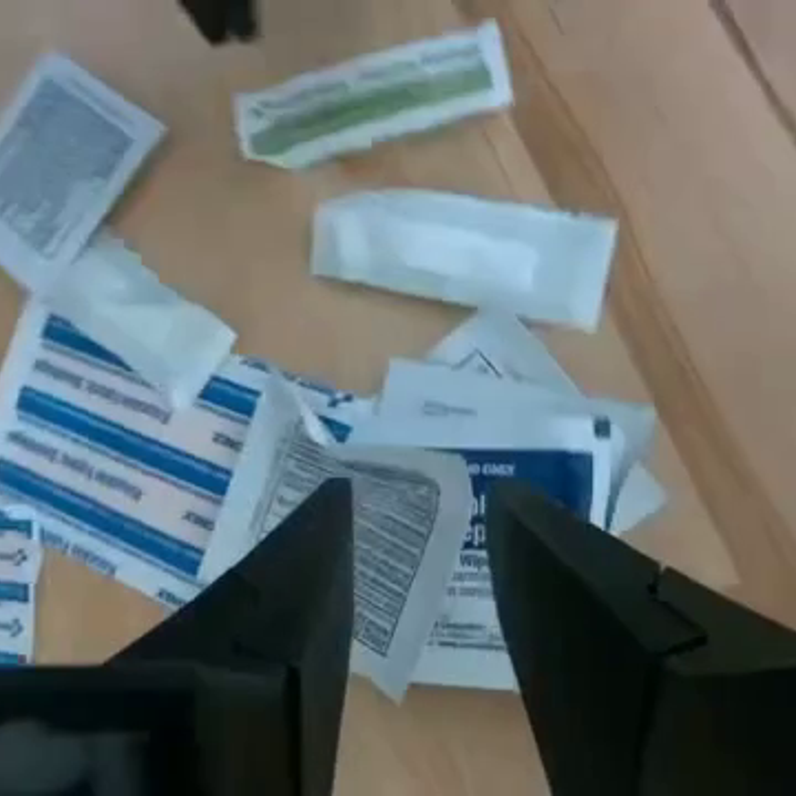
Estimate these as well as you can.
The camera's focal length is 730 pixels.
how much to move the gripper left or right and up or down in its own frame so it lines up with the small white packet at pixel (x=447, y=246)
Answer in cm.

right: 1 cm / up: 3 cm

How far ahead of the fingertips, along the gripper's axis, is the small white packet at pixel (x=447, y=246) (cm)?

5 cm

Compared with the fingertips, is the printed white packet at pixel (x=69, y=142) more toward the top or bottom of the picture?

top

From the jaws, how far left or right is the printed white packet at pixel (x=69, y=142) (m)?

left: 0.08 m

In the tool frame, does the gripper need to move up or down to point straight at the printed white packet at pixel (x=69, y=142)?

up

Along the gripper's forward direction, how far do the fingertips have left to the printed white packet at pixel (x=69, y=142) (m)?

0.09 m

